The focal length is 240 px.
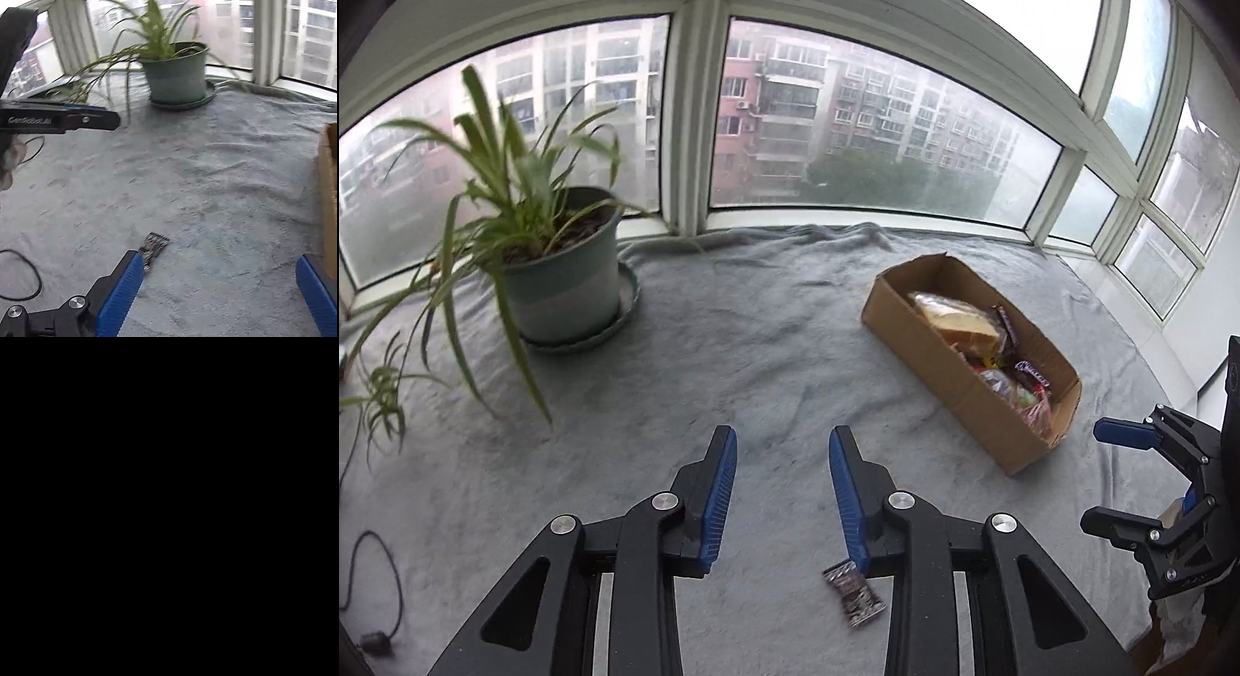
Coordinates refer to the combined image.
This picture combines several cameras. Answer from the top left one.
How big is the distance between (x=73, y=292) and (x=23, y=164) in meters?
0.360

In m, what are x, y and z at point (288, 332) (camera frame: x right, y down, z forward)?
(0.104, 0.153, 0.158)

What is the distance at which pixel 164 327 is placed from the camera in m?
0.193

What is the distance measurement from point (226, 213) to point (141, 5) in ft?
2.160

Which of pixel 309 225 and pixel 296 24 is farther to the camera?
pixel 296 24

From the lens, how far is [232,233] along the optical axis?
0.832ft

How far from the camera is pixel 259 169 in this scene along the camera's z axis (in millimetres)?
316

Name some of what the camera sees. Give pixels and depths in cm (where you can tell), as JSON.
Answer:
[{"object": "black cable", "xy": [2, 275]}, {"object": "packet", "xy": [153, 248], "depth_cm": 25.3}]

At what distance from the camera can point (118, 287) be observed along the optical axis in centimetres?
8.2

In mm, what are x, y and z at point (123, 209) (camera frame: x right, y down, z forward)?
(-62, 54, 316)

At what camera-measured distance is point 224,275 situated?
0.720 ft

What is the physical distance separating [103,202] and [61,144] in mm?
239

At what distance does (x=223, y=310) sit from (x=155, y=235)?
0.388 ft

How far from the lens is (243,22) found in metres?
0.463

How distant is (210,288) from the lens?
213 mm

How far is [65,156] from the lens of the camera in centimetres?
44.8

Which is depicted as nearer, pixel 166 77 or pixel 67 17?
pixel 166 77

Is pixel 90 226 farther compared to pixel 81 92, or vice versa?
pixel 81 92
